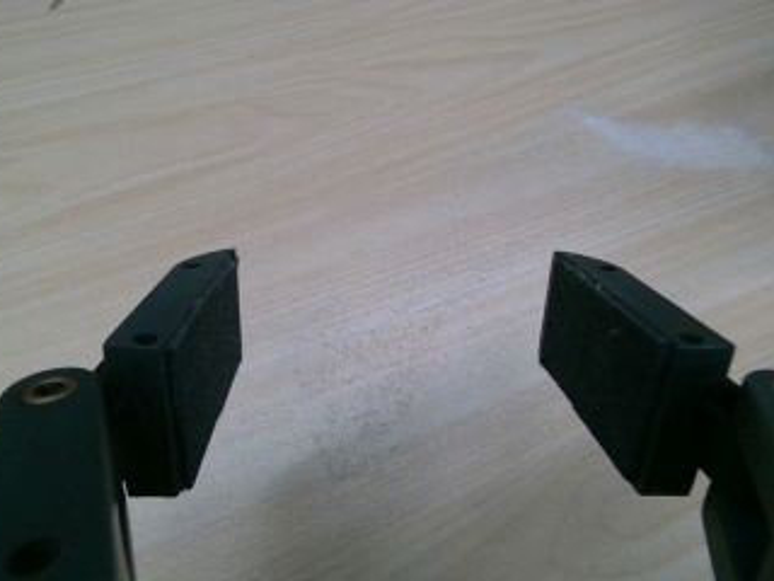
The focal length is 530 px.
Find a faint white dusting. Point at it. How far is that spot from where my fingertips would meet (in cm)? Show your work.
Where the fingertips would meet: at (407, 300), depth ≈ 11.2 cm
Faint white dusting: at (690, 146), depth ≈ 19.0 cm
Forward = object depth − fingertip depth = 19.0 − 11.2 = 7.8 cm
Right of the fingertips ≈ 11.0 cm
Down from the fingertips ≈ -5.5 cm
Distance = √(forward² + right² + down²) = √(7.8² + 11.0² + (-5.5)²) = 14.6 cm
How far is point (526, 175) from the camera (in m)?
0.183
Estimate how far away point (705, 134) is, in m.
0.194
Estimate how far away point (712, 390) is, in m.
0.074
